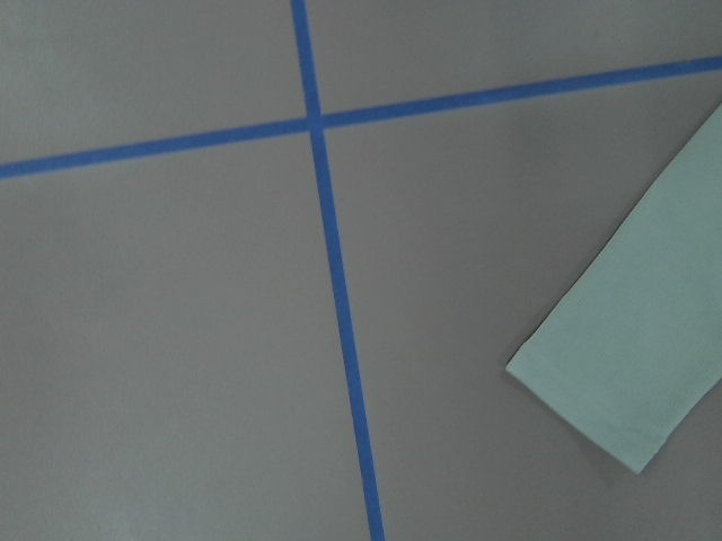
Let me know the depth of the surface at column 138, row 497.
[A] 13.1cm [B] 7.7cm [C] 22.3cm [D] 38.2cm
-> [D] 38.2cm
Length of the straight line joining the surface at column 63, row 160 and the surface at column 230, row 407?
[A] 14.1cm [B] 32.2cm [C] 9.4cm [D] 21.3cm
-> [D] 21.3cm
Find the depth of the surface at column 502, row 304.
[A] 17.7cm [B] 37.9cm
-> [B] 37.9cm
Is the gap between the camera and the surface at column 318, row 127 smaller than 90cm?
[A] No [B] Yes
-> [B] Yes
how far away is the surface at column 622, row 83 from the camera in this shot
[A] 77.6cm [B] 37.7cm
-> [B] 37.7cm
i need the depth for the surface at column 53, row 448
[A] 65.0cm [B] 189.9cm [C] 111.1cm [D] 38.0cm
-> [D] 38.0cm
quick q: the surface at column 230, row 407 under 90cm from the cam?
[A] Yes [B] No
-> [A] Yes
